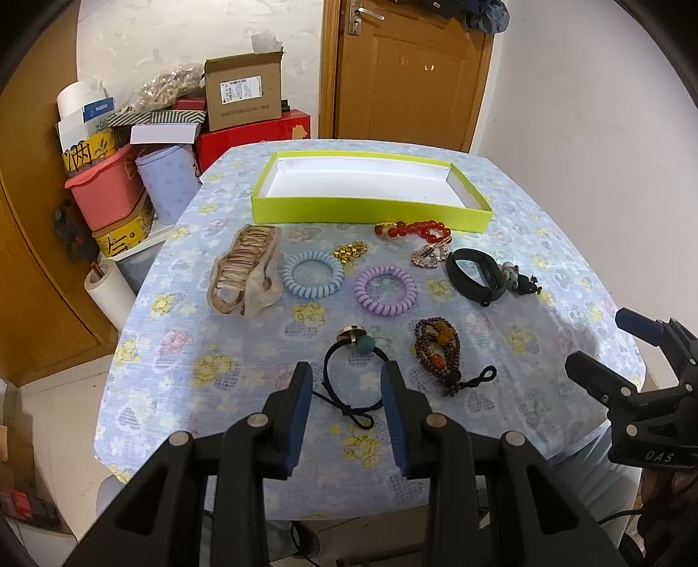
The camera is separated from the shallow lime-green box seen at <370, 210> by 28 centimeters.
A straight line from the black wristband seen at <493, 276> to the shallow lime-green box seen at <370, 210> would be 15 centimeters long.
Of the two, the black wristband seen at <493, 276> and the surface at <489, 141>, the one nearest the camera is the black wristband seen at <493, 276>.
